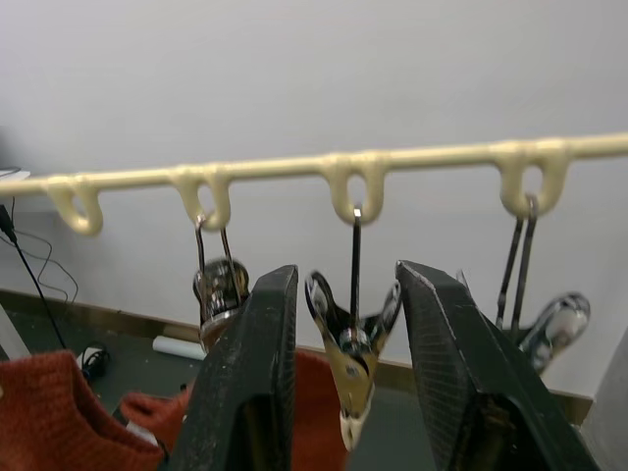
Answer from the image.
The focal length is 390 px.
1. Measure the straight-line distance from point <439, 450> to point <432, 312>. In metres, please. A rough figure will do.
0.03 metres
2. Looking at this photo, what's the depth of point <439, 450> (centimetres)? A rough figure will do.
7 centimetres
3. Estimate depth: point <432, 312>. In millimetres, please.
79 millimetres
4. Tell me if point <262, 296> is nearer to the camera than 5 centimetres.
No
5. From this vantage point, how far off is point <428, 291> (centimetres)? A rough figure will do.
8 centimetres
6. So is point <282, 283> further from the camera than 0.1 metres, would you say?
No
